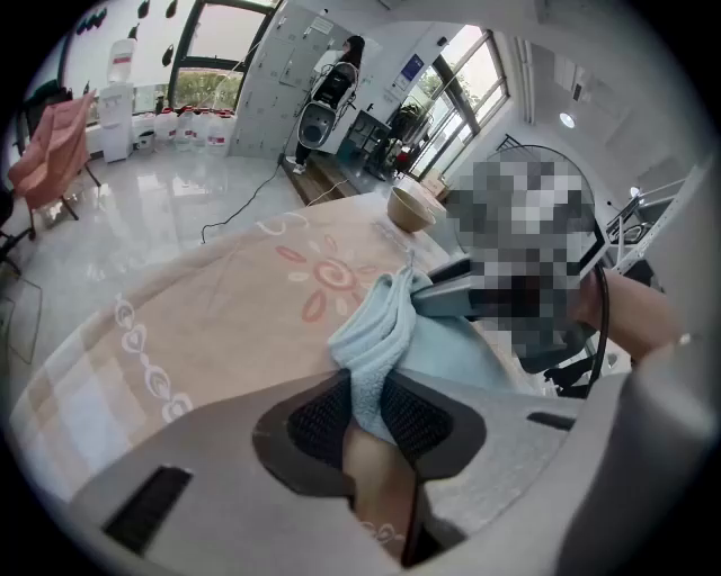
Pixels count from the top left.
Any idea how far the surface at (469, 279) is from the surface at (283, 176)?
The distance from the surface at (469, 279) to the surface at (283, 176) is 2.289m.
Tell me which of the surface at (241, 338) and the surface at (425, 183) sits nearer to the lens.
From the camera's viewpoint, the closer of the surface at (241, 338) and the surface at (425, 183) is the surface at (241, 338).
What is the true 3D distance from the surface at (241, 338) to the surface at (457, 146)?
distance from the surface at (241, 338) to the surface at (457, 146) is roughly 6.583m
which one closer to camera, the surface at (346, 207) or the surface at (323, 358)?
Comparing how far the surface at (346, 207) and the surface at (323, 358) are from the camera, the nearer is the surface at (323, 358).
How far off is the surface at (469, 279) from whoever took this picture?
The surface at (469, 279) appears at a camera distance of 0.142m.
